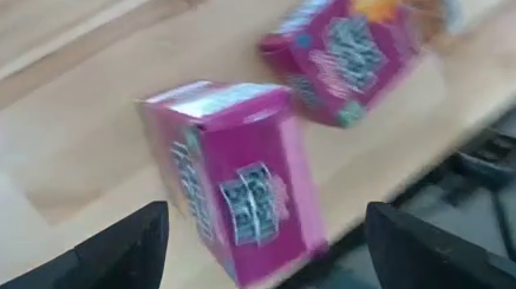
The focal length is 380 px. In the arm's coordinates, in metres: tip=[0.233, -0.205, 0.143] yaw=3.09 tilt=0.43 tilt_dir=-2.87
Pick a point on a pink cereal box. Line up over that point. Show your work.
Pink cereal box: pixel (223, 131)
Going straight down, the gripper lands at: (229, 189)
Error right in the picture: about -0.002 m
Error up in the picture: about 0.022 m
Picture right, in the arm's axes = (cos(yaw), sin(yaw)) = (cos(3.09), sin(3.09)) = (-0.999, 0.052)
Picture up, in the arm's axes = (-sin(yaw), cos(yaw)) = (-0.052, -0.999)
Move = error right * picture right + error up * picture up = -0.002 * (-0.999, 0.052) + 0.022 * (-0.052, -0.999) = (0.001, -0.022) m
Target = tip + move = (0.233, -0.205) + (0.001, -0.022) = (0.234, -0.227) m
Distance to move = sqrt(0.001^2 + (-0.022)^2) = 0.022 m
Lined up before the move (within 0.02 m)? 0.022 >= 0.02, so no
